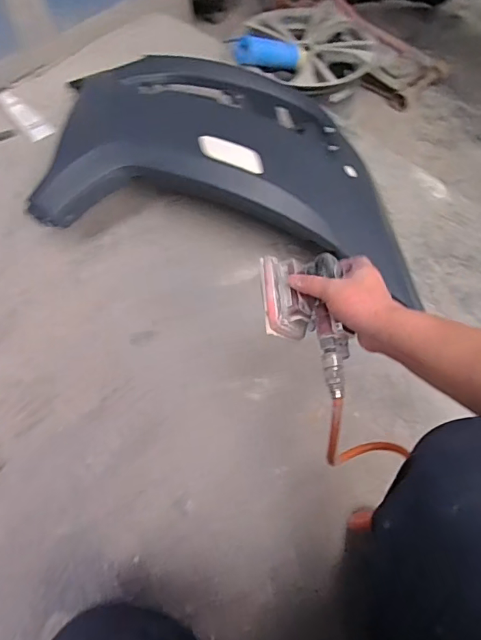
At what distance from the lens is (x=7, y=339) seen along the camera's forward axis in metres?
0.763

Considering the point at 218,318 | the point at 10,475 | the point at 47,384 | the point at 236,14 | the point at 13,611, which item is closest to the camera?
the point at 13,611

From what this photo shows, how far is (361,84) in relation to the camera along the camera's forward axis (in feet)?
5.004

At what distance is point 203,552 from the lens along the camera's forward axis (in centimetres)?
63.9

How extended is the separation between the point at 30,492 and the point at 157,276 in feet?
1.394

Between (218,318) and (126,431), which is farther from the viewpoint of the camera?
(218,318)

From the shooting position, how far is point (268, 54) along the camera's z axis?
1.279 m

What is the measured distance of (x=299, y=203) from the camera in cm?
77.0

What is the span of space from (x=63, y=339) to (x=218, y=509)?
38.6 centimetres

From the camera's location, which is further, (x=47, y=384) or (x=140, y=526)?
(x=47, y=384)

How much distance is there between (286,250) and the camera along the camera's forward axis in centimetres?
89.1

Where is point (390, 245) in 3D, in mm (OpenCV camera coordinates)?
(296, -148, 860)

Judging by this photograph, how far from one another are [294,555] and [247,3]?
84.82 inches

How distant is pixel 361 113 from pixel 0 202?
1190mm

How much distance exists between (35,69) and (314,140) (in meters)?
0.788

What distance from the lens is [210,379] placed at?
768 millimetres

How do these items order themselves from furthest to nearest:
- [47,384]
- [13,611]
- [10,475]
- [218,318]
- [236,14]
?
[236,14] → [218,318] → [47,384] → [10,475] → [13,611]

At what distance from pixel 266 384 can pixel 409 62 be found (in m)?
1.464

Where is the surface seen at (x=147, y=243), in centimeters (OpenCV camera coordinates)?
(-19.0, -15.7, 89.2)

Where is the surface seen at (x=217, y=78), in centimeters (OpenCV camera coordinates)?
(-5.5, -58.0, 104.9)

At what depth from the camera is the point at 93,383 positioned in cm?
73.4

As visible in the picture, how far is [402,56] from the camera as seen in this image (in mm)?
1581

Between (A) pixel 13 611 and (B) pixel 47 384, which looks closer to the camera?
(A) pixel 13 611
